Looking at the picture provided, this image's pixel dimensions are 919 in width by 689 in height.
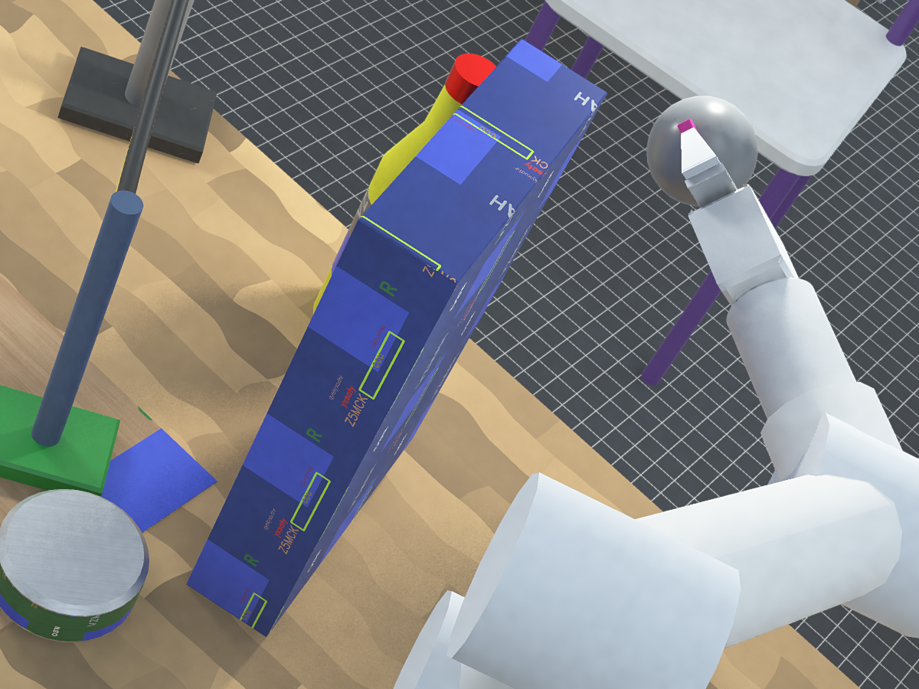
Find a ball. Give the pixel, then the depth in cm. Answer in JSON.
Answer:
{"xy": [714, 130], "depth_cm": 111.9}

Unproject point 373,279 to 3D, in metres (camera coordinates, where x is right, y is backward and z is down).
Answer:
(-0.041, -0.916, -0.031)

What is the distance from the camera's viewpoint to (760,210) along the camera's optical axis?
1.075m

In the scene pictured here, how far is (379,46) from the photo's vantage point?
3.040 meters

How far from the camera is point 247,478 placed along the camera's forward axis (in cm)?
103.4

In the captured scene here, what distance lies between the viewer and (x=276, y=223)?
134.0 cm

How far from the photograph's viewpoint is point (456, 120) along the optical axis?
97.6cm

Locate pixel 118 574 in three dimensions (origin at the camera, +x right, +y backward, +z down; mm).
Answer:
(-189, -1052, 127)

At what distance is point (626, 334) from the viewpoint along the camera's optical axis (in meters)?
2.799

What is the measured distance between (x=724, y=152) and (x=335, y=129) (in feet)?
5.869

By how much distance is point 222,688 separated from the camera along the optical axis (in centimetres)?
107.1

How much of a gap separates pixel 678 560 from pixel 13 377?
20.74 inches

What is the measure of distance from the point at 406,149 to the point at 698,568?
47.1 centimetres

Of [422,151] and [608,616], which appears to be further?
[422,151]

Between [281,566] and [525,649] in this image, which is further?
[281,566]

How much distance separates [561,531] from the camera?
0.773 meters

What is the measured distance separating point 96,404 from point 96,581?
160 mm

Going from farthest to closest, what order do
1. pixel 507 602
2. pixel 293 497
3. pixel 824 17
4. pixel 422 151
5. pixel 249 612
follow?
pixel 824 17
pixel 249 612
pixel 293 497
pixel 422 151
pixel 507 602
